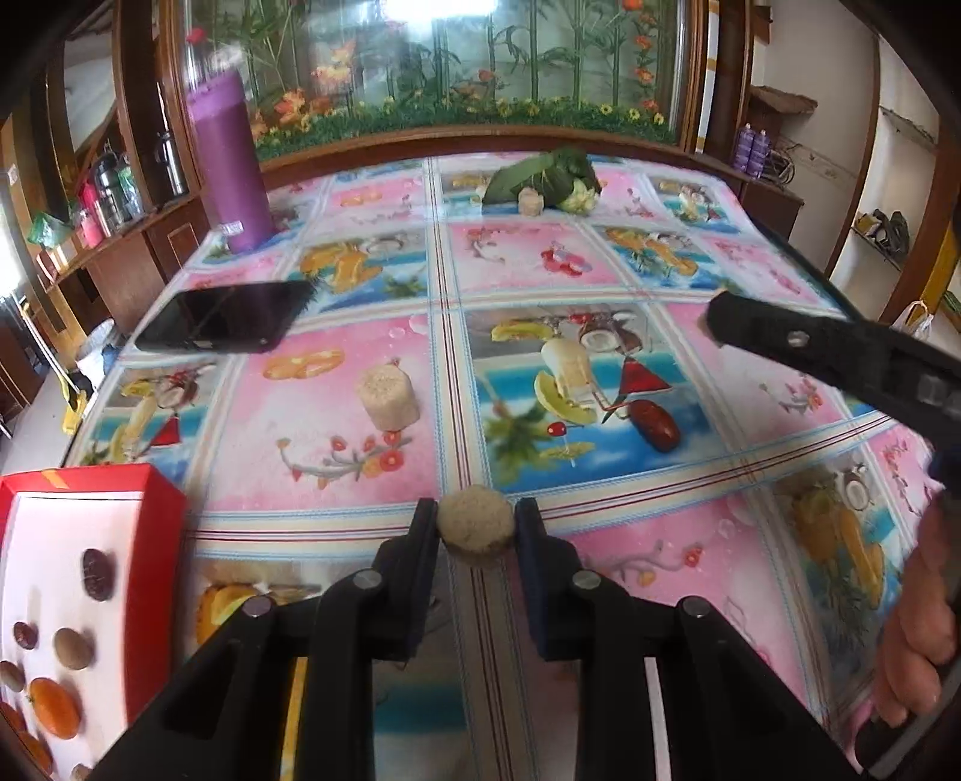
Could a parallel gripper set to 60 mm close around the tan block seen at (387, 398)? Write 1 for yes and 0 for no.
Answer: 1
Now find how far the purple bottle seen at (231, 162) is from the black phone seen at (226, 316). Answer in mm.
Answer: 202 mm.
Camera-to-leafy cauliflower seen at (549, 178) range? Answer in mm.
Answer: 330 mm.
How far is the red date seen at (656, 425) from where the picture was taken? Answer in mm.
Answer: 159 mm.
Order the round tan fruit seen at (475, 524) and the purple bottle seen at (231, 162) by distance to the camera: which is closest?
Answer: The round tan fruit.
